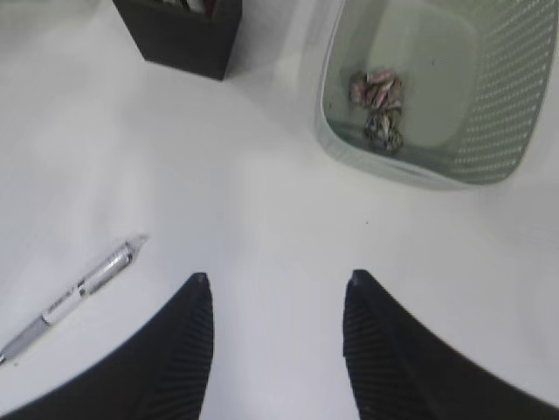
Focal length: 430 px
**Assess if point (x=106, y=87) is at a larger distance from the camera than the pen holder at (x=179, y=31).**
yes

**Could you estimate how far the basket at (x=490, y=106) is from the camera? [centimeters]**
about 36.1 centimeters

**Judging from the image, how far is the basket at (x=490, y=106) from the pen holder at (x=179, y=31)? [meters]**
about 0.257 meters

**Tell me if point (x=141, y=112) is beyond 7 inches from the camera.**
yes

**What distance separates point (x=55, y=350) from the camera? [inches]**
about 13.4 inches

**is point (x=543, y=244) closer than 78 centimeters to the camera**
yes

